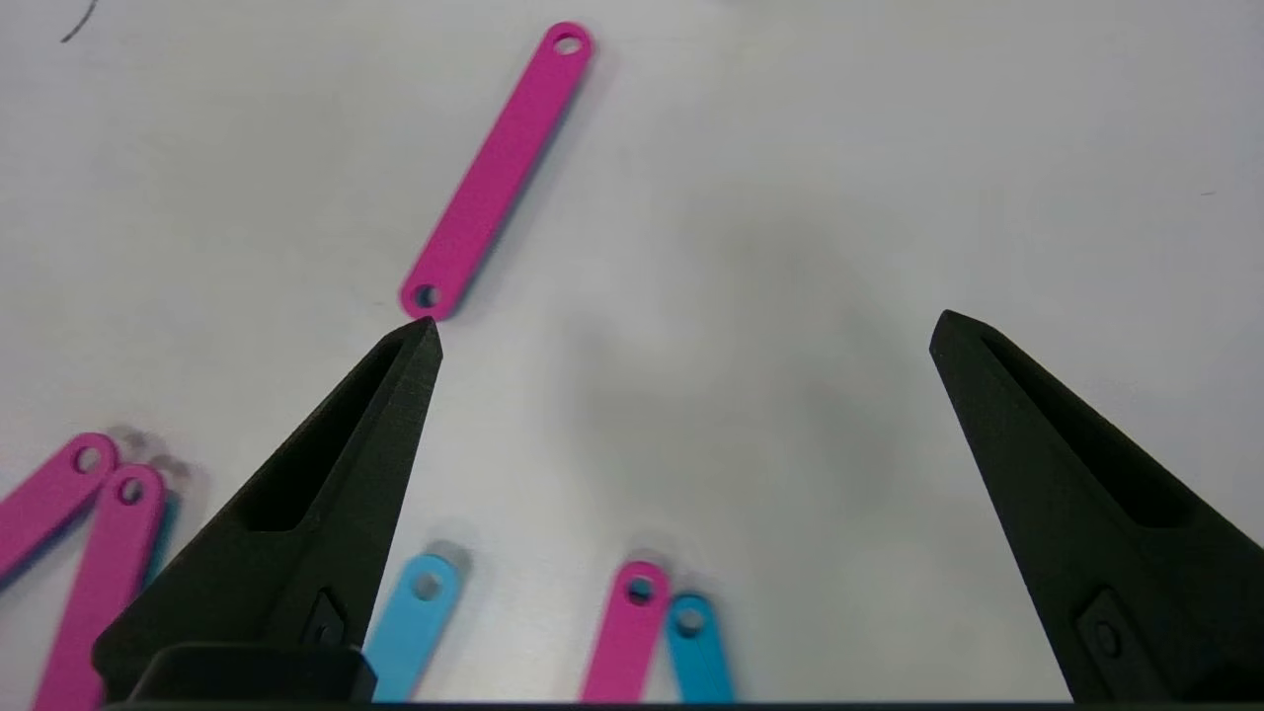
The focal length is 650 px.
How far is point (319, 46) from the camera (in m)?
0.267
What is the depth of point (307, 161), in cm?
25.6
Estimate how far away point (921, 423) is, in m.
0.237
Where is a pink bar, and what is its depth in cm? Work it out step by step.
Pixel: (467, 228)
Opposite edges: (474, 159), (523, 187)
Size in the image = √((523 - 474)² + (187 - 159)²) = 56 px
Real size ≈ 2.2 cm
Depth = focal length · real size / size in the image = 650 · 2.2 / 56 = 25.5 cm
